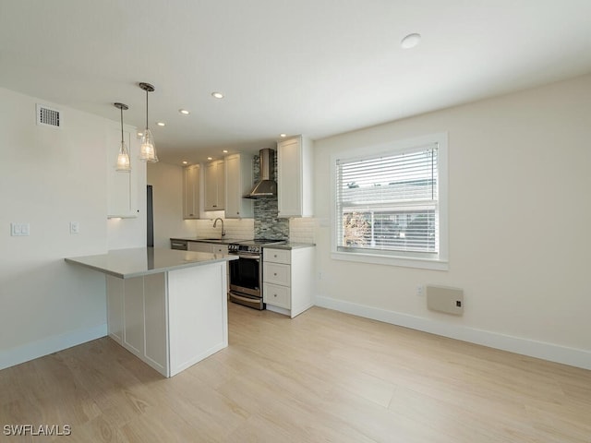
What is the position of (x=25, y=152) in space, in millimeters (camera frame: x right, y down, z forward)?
(-2546, -648, 2320)

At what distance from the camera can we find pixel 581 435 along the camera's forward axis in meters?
1.48

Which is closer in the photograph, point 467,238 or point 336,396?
point 336,396

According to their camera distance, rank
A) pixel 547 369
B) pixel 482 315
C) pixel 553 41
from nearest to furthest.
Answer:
1. pixel 553 41
2. pixel 547 369
3. pixel 482 315

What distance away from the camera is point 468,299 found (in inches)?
104

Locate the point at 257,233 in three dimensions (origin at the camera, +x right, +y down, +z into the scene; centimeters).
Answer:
(-73, 24, 469)

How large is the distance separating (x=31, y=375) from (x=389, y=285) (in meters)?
3.61

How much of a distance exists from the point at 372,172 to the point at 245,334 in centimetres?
258

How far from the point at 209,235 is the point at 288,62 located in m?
4.34

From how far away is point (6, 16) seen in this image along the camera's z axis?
1.43 m

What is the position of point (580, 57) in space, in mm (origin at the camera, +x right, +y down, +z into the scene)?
(2178, -1253, 1882)

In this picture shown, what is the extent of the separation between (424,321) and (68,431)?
3201mm

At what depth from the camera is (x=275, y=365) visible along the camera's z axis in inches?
86.3

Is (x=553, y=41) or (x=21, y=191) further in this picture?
(x=21, y=191)

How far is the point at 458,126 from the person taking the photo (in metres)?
2.68

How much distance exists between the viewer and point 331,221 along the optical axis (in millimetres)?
3633

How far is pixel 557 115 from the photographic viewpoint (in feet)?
7.29

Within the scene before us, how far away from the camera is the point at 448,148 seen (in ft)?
8.98

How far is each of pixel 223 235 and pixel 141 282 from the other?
289cm

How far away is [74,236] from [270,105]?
252cm

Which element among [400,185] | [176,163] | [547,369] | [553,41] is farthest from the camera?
[176,163]

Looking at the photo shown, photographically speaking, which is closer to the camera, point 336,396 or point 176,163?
point 336,396

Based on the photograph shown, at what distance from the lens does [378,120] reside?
9.99 feet
